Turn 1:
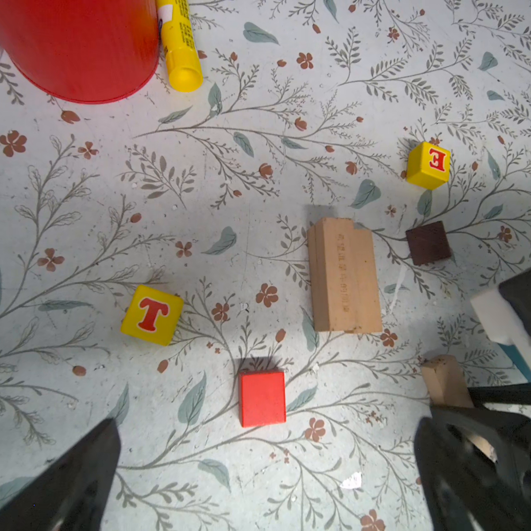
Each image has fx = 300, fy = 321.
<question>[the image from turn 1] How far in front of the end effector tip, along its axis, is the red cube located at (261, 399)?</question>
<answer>77 mm</answer>
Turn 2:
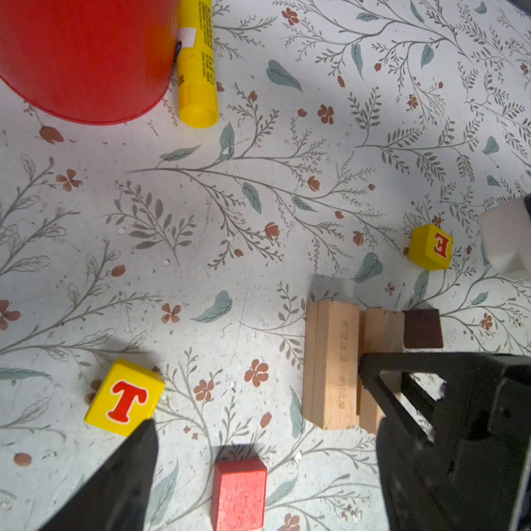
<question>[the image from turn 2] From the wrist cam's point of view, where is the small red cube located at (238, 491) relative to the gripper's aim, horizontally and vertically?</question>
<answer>left by 15 mm, down by 101 mm</answer>
